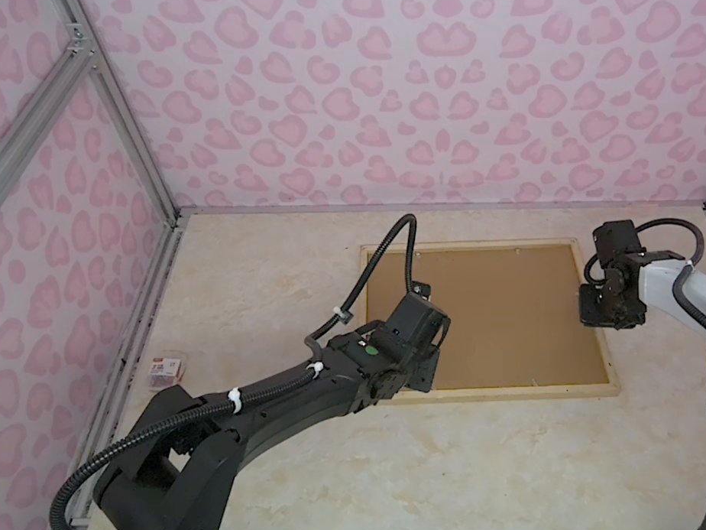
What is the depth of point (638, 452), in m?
0.896
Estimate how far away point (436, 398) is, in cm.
93.8
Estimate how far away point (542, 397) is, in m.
0.947
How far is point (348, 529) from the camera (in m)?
0.831
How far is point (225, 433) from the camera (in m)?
0.469
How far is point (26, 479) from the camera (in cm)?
82.7
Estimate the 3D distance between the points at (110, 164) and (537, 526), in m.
0.956
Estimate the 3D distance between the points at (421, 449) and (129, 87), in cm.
81.7
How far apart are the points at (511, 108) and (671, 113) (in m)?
0.311
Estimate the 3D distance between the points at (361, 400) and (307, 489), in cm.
32.1
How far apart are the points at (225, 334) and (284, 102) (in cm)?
44.3
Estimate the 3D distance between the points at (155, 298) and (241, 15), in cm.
55.2
